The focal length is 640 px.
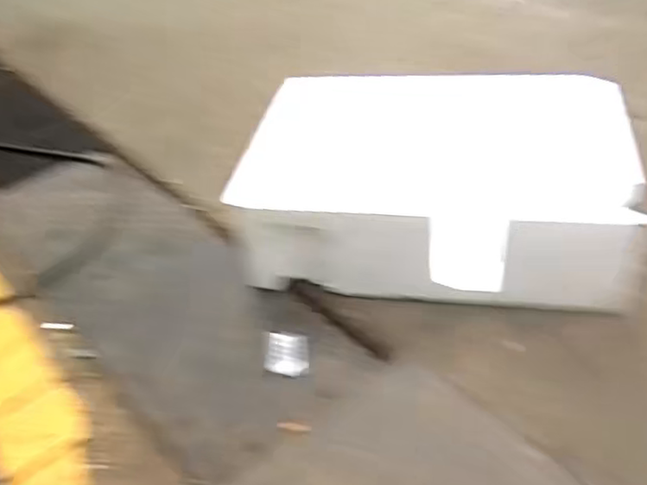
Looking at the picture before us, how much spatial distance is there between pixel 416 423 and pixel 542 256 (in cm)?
36.6

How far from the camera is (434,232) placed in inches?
46.32

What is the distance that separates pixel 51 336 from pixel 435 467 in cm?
83.7

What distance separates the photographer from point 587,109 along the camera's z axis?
1.365m

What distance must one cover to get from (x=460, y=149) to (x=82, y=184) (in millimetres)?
983

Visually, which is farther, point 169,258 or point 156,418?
point 169,258

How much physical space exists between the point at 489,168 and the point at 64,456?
931mm

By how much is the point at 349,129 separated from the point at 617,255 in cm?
62.1

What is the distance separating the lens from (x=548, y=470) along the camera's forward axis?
90.8 cm

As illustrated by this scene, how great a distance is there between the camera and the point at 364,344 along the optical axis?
1.208 metres

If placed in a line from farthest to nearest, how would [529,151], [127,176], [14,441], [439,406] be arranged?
[127,176] → [529,151] → [14,441] → [439,406]

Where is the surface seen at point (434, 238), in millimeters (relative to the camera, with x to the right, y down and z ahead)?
(204, -7, 1176)

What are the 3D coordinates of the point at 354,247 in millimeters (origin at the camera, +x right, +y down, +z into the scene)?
(60, 9, 1242)

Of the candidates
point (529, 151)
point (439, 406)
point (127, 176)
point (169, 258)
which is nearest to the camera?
point (439, 406)

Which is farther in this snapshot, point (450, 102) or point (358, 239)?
point (450, 102)

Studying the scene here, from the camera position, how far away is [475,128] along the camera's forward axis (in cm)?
140.5

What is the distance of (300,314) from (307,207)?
8.56 inches

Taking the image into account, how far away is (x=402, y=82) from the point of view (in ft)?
5.245

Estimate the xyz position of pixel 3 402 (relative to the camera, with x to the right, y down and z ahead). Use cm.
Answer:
(-57.5, 28.8, 117.0)

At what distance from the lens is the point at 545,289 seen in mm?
1128

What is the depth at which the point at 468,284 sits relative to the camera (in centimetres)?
118.8

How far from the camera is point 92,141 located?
88.22 inches

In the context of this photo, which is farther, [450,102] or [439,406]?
[450,102]
